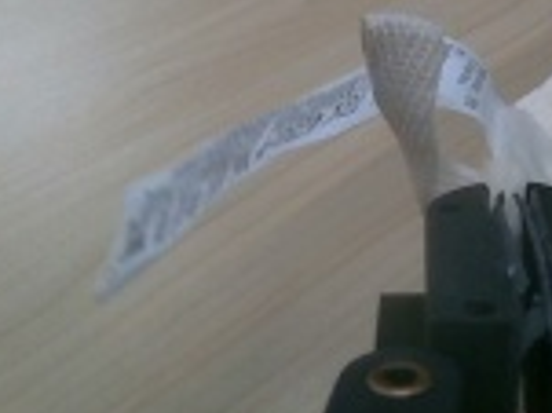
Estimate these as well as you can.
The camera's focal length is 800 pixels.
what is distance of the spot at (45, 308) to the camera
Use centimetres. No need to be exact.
22 centimetres.
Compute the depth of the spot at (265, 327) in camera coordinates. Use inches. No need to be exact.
8 inches.
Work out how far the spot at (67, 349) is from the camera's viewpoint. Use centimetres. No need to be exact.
21 centimetres.
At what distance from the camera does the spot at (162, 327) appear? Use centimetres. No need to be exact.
22 centimetres.
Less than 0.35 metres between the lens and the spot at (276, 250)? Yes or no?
Yes.
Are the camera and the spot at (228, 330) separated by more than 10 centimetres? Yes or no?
Yes.
